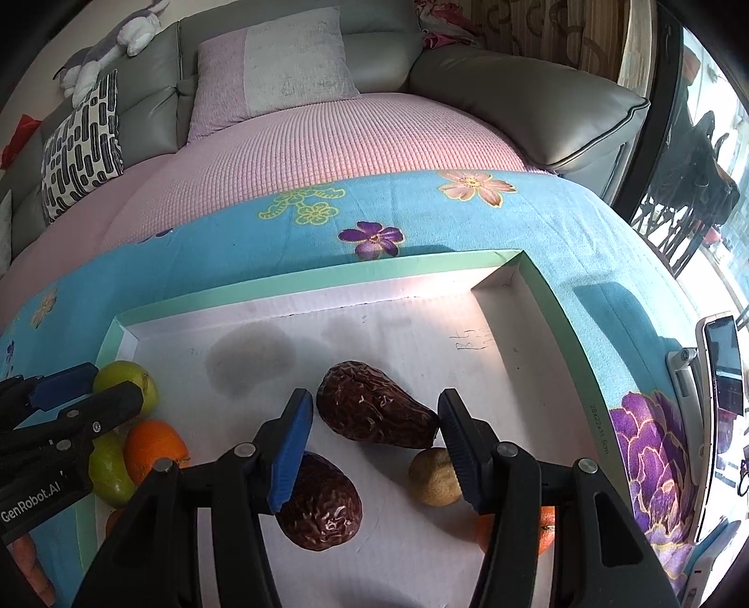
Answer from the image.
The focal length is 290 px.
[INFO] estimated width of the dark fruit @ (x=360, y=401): 2.7cm
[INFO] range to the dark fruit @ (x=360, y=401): 10.7cm
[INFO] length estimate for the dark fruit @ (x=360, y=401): 5.0cm
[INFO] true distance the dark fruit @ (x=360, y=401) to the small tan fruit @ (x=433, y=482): 4.3cm
